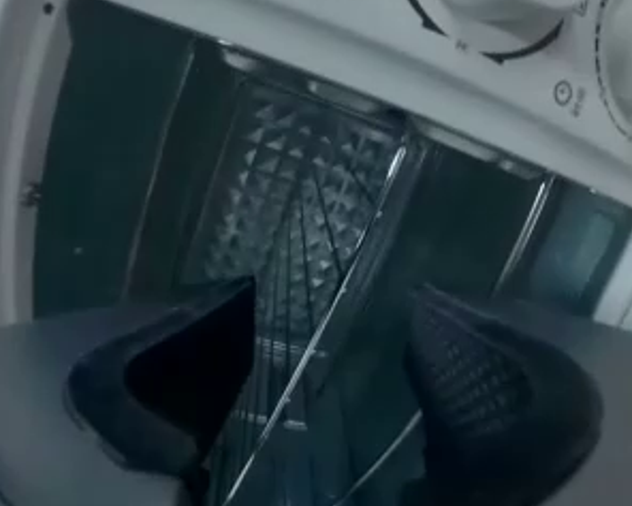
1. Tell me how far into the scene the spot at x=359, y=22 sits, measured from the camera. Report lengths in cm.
5.2 centimetres
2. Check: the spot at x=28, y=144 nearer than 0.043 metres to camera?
No
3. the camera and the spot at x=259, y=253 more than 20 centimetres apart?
Yes
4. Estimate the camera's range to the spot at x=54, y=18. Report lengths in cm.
5.2 centimetres
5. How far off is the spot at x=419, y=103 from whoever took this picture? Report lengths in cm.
6.8 centimetres
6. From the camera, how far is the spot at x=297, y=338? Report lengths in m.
0.413 metres
